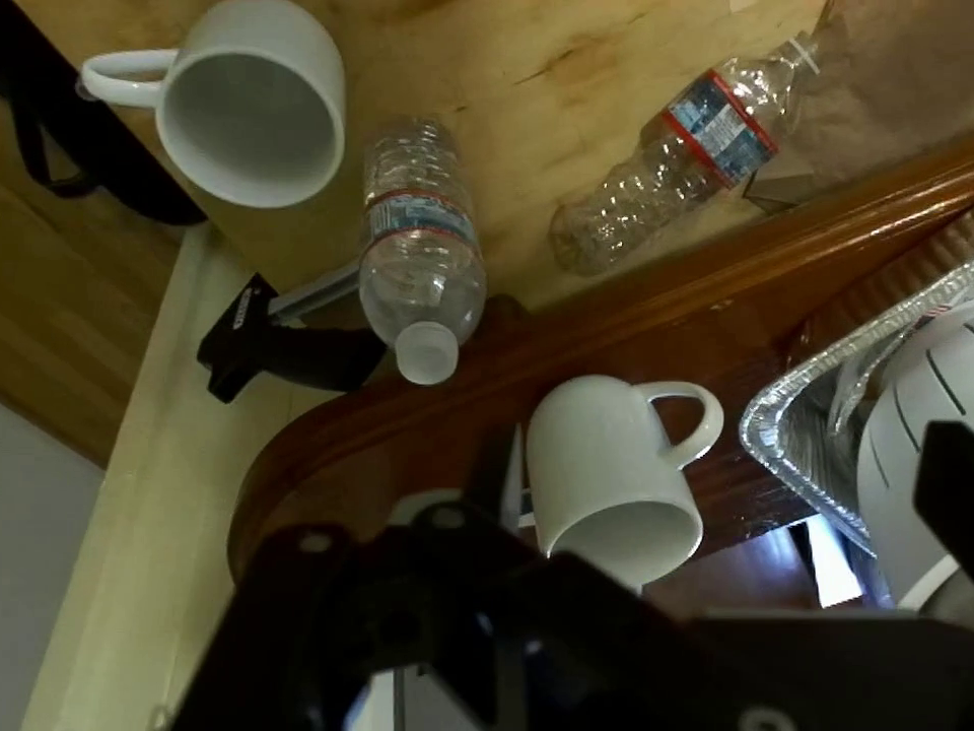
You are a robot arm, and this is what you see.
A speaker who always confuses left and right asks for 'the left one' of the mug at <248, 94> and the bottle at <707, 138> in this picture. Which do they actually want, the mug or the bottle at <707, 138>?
the bottle
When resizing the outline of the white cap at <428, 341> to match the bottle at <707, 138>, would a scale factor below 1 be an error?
yes
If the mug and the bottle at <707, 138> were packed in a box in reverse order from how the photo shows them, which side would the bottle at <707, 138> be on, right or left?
left
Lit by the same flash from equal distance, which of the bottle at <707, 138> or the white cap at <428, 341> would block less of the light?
the white cap
